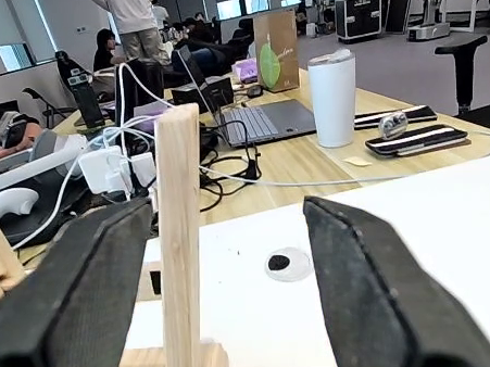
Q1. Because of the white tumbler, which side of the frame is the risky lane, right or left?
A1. right

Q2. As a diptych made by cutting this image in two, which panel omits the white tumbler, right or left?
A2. left

